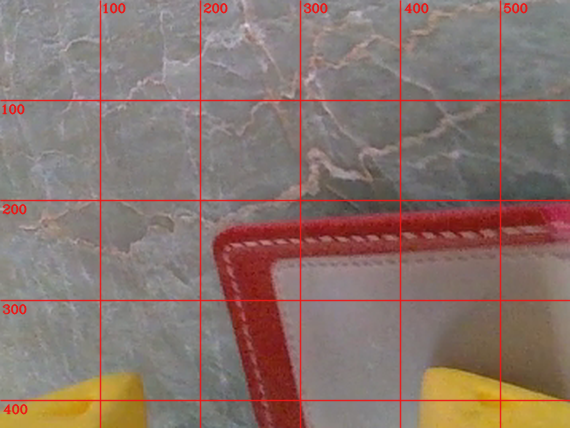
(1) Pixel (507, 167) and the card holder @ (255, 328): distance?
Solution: About 55 mm, straight-line.
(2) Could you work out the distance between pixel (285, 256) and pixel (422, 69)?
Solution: They're about 39 mm apart.
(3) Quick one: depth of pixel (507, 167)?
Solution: 94 mm or so.
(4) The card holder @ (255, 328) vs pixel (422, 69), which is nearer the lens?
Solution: Pixel (422, 69) is in front.
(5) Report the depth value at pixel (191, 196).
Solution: It's roughly 150 mm from the lens.
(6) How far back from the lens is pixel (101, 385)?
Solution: Approximately 86 mm.
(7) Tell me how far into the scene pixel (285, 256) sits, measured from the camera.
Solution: That's 110 mm.
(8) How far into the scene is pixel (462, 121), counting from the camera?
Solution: That's 96 mm.
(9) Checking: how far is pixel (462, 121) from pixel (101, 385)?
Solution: 65 mm or so.
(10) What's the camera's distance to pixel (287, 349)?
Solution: 119 mm or so.
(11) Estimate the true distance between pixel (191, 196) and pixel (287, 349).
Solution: Estimated: 49 mm.
